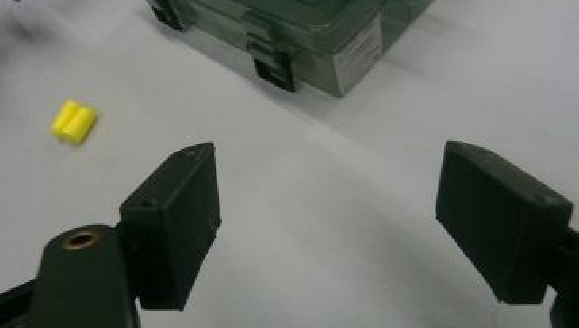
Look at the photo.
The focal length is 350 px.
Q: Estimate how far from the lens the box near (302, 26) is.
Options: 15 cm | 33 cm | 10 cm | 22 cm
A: 15 cm
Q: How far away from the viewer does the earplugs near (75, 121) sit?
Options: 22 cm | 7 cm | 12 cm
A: 22 cm
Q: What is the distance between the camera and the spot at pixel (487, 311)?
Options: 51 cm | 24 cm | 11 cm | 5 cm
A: 11 cm
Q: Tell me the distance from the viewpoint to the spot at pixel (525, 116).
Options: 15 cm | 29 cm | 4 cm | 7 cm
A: 15 cm
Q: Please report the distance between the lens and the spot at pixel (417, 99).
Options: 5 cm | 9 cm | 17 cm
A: 17 cm
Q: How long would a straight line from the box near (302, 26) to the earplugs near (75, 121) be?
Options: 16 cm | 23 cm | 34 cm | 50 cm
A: 16 cm
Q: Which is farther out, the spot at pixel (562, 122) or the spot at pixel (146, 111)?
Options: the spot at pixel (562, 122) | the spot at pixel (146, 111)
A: the spot at pixel (146, 111)
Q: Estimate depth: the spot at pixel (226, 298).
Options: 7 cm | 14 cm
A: 14 cm
